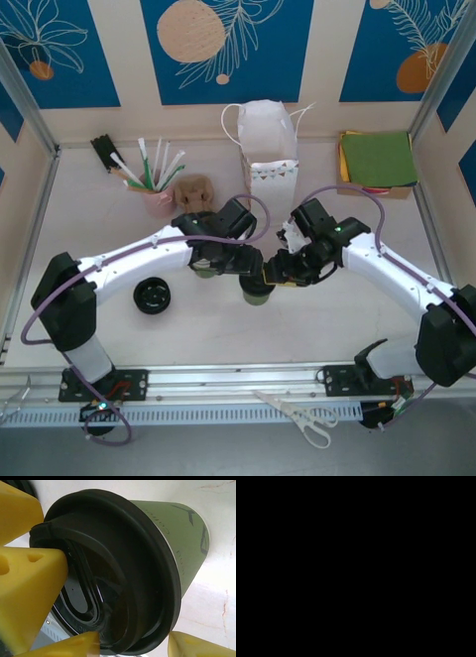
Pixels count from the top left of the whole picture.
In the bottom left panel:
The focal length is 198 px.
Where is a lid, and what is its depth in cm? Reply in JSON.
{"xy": [122, 565], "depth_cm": 7.4}
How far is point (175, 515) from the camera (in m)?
0.123
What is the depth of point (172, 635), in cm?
8.5
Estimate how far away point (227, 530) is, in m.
0.158
